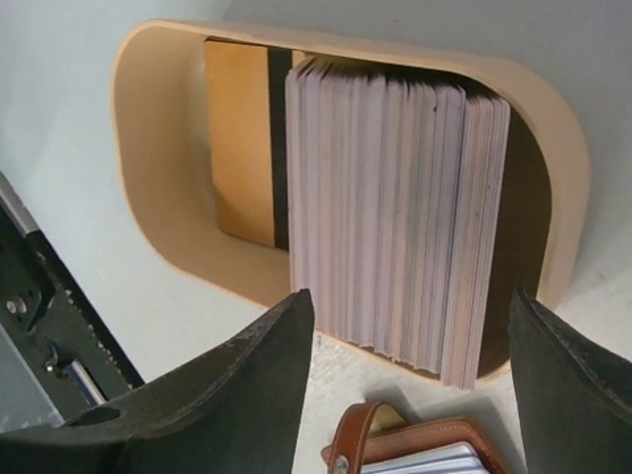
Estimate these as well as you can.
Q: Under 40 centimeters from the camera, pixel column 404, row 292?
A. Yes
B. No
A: A.
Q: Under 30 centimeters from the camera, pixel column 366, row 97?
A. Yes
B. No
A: A.
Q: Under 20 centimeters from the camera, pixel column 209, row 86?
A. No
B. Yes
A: A.
